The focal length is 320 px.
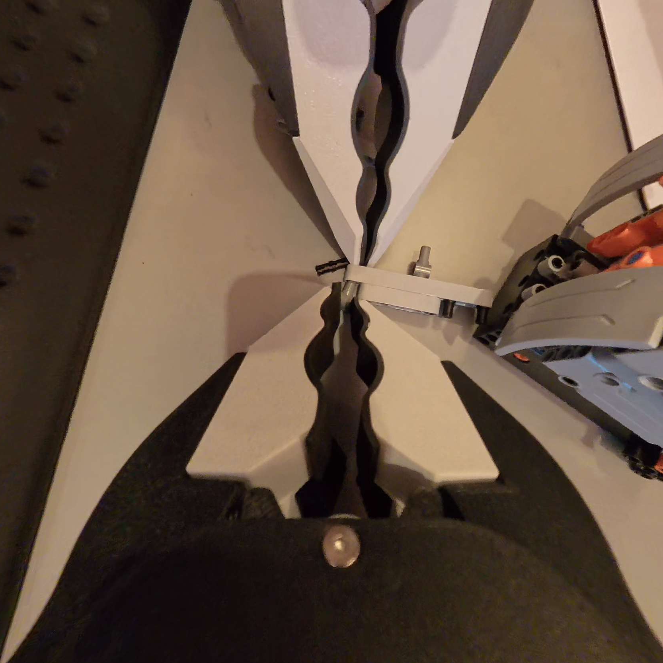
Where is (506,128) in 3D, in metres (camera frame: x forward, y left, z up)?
(0.182, -0.104, 0.120)

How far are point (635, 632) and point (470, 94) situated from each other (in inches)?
5.43

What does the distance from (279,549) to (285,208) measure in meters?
0.149

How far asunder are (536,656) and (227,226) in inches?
6.66

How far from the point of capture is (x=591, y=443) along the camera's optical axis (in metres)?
0.151

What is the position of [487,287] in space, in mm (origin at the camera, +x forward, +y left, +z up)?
(163, -81, 24)

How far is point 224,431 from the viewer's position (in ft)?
0.241

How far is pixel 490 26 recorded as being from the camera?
9.5 cm

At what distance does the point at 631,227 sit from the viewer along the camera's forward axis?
0.109 metres

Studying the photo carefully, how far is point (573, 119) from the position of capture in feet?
0.612

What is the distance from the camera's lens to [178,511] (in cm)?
6.0

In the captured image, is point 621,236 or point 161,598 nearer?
point 161,598

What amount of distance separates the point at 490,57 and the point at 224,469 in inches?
5.56

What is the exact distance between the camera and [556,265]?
0.446ft

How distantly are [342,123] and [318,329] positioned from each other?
0.232 ft

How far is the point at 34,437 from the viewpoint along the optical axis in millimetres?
126

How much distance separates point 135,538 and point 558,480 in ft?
0.254

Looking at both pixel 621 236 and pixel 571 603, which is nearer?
pixel 571 603

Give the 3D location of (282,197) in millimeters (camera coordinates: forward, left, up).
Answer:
(164, 25, 69)

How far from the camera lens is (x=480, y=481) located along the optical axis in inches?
2.45
